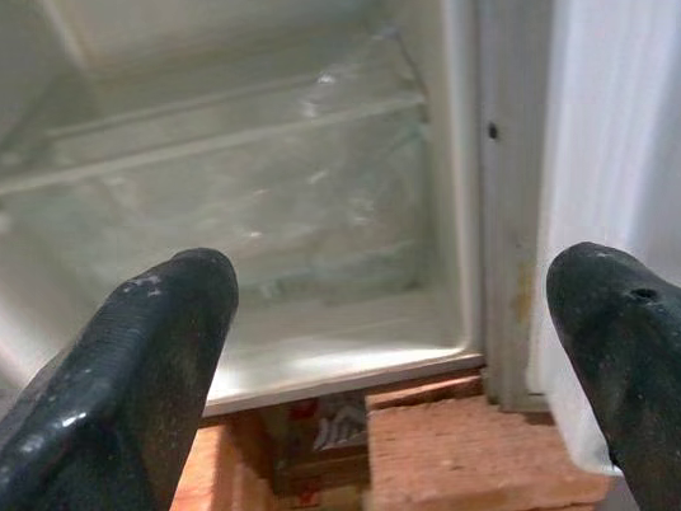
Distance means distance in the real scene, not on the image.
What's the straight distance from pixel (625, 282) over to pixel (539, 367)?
33.8 cm

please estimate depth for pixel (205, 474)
49.3 cm

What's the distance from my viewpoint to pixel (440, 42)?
28.3 cm

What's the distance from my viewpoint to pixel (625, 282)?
7.7 cm

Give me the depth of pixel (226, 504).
50.7 cm

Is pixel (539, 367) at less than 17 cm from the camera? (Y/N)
N

